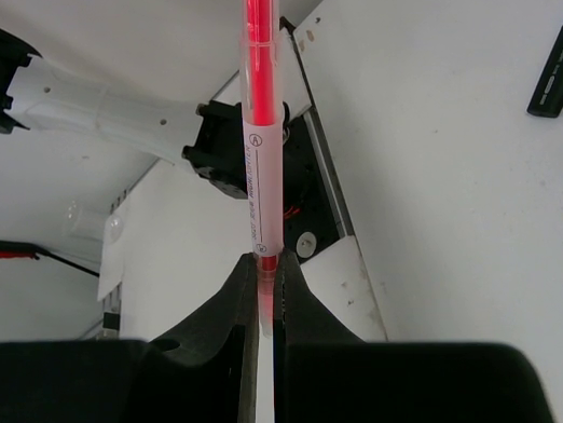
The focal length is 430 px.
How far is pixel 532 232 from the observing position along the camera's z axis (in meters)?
0.307

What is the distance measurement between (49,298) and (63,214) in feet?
1.332

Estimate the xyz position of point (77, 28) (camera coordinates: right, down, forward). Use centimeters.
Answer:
(-31.0, -27.8, 64.1)

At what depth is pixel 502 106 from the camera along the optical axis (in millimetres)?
355

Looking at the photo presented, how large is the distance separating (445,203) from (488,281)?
0.077m

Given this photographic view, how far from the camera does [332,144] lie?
500 millimetres

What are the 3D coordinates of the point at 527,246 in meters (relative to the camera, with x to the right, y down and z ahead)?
(0.179, 0.025, 0.306)

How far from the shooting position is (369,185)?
438 mm

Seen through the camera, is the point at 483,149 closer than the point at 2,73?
Yes

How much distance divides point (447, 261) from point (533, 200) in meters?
0.080

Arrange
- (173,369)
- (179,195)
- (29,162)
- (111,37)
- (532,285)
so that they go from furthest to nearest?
(29,162)
(179,195)
(111,37)
(532,285)
(173,369)

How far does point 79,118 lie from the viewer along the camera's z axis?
0.418 metres

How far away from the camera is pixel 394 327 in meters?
0.365

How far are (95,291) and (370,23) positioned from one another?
1.092m

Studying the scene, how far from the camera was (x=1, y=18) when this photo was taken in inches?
24.23

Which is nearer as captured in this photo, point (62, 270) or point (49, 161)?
point (49, 161)

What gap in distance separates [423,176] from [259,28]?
332 mm

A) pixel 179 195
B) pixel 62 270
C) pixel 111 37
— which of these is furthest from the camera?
pixel 62 270

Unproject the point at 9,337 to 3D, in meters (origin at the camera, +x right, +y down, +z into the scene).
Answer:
(-0.879, 0.405, 1.375)

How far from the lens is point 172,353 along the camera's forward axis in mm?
64

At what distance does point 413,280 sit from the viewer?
0.366 metres

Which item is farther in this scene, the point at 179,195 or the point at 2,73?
the point at 179,195

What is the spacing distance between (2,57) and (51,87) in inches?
2.20
